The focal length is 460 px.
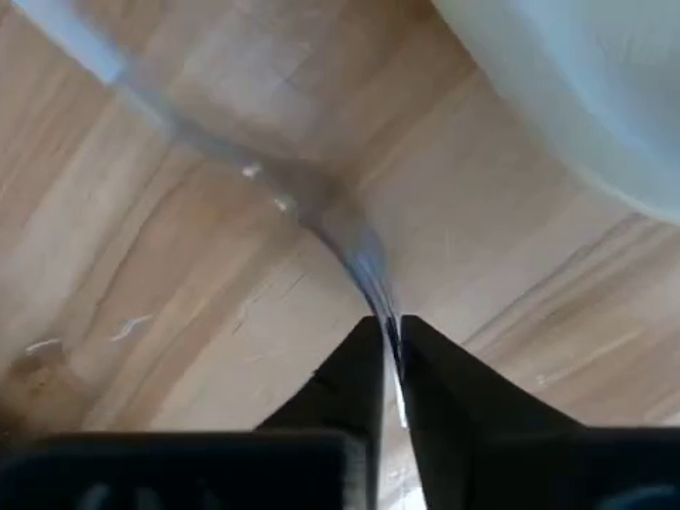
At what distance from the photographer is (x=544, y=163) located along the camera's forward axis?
0.101m

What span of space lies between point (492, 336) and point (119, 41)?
0.109 metres

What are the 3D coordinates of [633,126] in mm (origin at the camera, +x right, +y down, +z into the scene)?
(51, -22, 78)

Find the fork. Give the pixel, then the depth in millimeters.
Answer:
[316,213], 107 millimeters

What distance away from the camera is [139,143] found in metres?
0.100

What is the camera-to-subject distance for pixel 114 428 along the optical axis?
0.436 feet

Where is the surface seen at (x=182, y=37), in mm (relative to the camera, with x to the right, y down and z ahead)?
(-31, -43, 92)

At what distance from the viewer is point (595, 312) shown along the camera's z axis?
0.384 ft

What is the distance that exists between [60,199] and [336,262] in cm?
6.5

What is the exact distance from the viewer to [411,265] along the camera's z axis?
0.112 metres

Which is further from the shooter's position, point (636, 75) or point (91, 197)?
point (91, 197)

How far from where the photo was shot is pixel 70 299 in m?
0.116

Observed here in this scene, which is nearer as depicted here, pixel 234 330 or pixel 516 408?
pixel 516 408

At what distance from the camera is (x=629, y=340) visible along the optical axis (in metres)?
0.121

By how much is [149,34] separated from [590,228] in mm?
105

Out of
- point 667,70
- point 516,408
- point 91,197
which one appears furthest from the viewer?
point 91,197

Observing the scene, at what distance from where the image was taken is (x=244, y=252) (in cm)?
11.1

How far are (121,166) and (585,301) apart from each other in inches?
4.58
